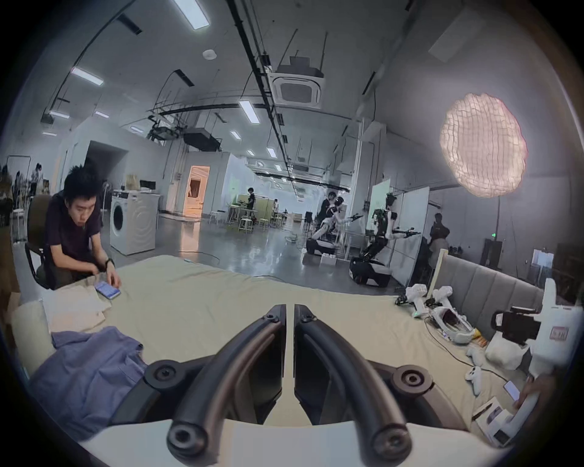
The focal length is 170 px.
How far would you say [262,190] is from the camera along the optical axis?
715.5cm

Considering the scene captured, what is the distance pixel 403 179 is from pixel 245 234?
6.502 m

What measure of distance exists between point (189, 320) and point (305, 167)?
7475 millimetres

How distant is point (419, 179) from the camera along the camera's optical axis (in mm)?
5860

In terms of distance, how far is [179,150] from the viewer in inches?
221.98

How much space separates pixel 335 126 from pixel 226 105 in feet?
13.491

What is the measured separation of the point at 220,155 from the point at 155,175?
9.401ft

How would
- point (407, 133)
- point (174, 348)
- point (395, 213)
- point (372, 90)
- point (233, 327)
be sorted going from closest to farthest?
point (174, 348), point (233, 327), point (395, 213), point (372, 90), point (407, 133)

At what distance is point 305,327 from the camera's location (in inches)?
3.14

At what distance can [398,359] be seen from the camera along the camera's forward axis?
42.1 cm

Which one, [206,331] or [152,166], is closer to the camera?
[206,331]

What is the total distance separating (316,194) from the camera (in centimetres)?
683.1

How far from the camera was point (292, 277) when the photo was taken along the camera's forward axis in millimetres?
2437

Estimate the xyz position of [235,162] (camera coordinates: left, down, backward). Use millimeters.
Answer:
(2382, -3012, -6579)

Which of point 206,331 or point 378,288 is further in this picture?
point 378,288

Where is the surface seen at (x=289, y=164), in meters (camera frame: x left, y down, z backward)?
(0.135, -3.067, -7.187)

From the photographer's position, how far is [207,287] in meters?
0.729

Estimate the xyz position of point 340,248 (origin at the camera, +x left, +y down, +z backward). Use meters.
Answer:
(-1.223, 0.363, -4.275)

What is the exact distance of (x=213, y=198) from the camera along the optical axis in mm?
6419

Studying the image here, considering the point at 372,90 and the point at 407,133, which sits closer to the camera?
the point at 372,90

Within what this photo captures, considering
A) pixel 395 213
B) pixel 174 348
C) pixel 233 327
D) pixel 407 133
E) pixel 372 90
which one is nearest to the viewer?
pixel 174 348

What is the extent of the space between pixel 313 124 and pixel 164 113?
5.639 m

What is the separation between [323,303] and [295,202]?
6.324 meters
